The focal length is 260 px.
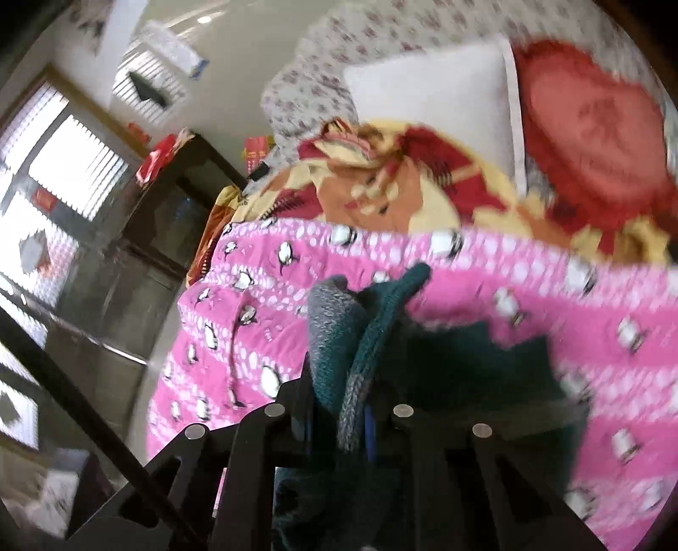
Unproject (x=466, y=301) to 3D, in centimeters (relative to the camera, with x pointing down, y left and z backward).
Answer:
(1.1, -15.5, -27.8)

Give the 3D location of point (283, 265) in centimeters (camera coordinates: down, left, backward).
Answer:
(-4.6, 8.8, -44.4)

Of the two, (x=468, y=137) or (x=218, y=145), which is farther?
(x=218, y=145)

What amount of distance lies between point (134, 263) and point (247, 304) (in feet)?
7.44

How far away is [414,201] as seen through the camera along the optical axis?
0.42m

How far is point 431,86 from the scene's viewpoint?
365 mm

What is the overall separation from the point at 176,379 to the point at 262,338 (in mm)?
306

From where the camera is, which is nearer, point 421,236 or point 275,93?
point 421,236

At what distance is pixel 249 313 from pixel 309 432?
355mm

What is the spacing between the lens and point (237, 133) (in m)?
1.29

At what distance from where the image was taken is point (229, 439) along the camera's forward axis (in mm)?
68

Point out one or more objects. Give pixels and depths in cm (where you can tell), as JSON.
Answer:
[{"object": "pink bedspread", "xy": [509, 322], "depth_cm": 24.3}, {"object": "dark cabinet", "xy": [170, 221], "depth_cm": 212.0}, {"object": "red cushion", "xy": [593, 127]}]

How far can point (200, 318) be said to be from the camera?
1.456 feet

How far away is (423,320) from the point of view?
11.91 inches

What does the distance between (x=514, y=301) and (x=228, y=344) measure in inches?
15.74

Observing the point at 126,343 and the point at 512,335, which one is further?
the point at 126,343

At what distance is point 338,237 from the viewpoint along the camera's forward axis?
0.42m

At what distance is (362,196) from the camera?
0.50m
